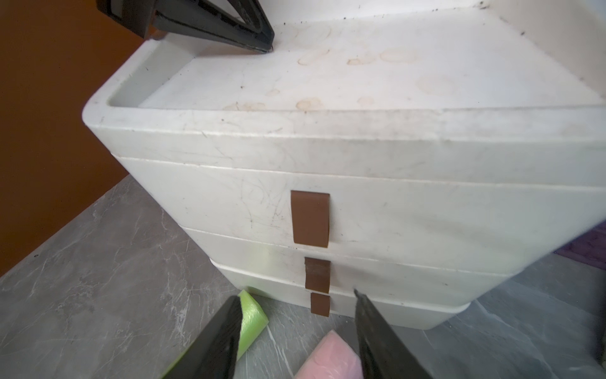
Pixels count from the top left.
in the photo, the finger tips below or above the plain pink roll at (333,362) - Above
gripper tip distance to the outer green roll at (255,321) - 0.174 m
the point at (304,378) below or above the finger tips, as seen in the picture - Below
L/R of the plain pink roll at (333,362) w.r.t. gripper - Right
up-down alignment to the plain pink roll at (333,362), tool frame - Down: 0.141 m
